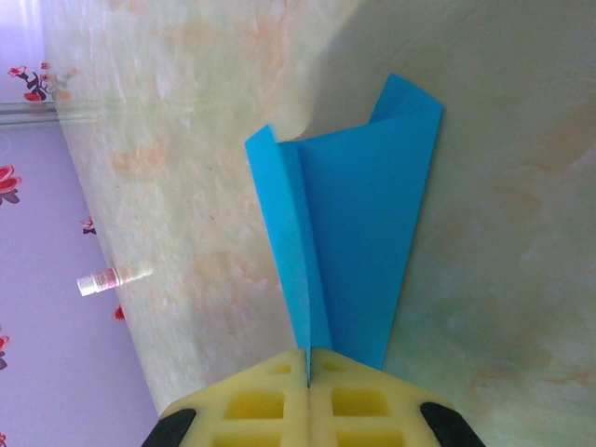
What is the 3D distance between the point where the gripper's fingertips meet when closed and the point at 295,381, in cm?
2.1

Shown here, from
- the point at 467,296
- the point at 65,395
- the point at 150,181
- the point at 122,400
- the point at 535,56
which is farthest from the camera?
the point at 122,400

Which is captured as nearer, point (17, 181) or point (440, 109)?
point (440, 109)

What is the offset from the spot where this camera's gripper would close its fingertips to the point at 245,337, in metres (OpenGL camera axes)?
(-0.035, -0.032, -0.127)

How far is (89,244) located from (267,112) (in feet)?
2.141

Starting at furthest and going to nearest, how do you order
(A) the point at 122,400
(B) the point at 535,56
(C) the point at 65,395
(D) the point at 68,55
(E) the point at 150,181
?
1. (A) the point at 122,400
2. (C) the point at 65,395
3. (D) the point at 68,55
4. (E) the point at 150,181
5. (B) the point at 535,56

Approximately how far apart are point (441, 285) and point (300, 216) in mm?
49

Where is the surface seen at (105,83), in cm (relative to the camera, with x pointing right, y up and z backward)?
(-17.8, 12.8, -32.8)

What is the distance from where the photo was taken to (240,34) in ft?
0.480

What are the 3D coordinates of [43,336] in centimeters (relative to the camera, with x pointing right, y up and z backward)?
(-42.8, -18.7, -59.6)

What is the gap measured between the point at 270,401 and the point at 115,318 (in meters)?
0.686

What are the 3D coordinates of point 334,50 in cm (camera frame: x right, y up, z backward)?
(1.0, 5.3, -11.0)

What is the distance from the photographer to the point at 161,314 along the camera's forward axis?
0.381m

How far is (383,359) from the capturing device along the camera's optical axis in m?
0.126

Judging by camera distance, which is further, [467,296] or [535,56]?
[467,296]

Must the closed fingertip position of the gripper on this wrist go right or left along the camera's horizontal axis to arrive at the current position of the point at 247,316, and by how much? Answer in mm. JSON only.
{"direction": "left", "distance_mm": 33}

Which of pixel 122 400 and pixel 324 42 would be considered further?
pixel 122 400

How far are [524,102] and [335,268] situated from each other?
69 millimetres

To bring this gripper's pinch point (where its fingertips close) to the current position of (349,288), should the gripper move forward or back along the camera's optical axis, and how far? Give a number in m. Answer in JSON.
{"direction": "forward", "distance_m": 0.024}

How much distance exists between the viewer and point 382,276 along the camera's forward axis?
0.359ft

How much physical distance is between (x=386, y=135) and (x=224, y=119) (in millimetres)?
101

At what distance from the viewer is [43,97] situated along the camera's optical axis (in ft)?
2.189

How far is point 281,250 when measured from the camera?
0.148 metres

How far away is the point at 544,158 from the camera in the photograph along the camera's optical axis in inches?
2.92

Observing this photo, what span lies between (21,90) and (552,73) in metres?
0.805

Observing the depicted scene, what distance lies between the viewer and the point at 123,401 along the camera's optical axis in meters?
0.626

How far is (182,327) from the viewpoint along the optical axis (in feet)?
1.080
